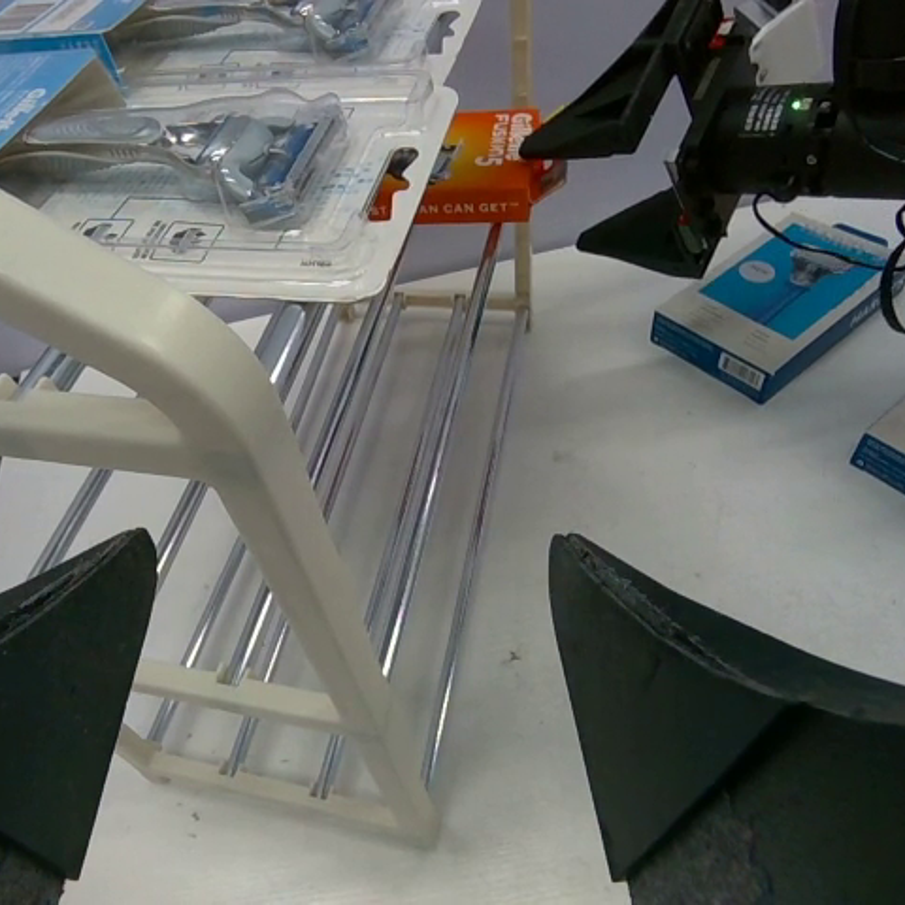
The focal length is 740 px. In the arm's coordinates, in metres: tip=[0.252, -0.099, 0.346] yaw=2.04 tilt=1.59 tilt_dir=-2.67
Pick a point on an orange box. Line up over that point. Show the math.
Orange box: pixel (481, 183)
Where the gripper would land: (464, 890)
Gap right in the picture ≈ 0.045 m
Gap up in the picture ≈ 0.334 m
Picture right, in the arm's axes = (cos(yaw), sin(yaw)) = (cos(2.04), sin(2.04)) = (-0.452, 0.892)
Picture up, in the arm's axes = (-sin(yaw), cos(yaw)) = (-0.892, -0.452)
Move = gap right · picture right + gap up · picture up = 0.045 · (-0.452, 0.892) + 0.334 · (-0.892, -0.452) = (-0.318, -0.111) m
Goal = tip + move = (0.252, -0.099) + (-0.318, -0.111) = (-0.066, -0.210) m
Distance to move = √((-0.318)² + (-0.111)²) = 0.337 m
Lined up to begin with (within 0.02 m)? 0.337 ≥ 0.02, so no
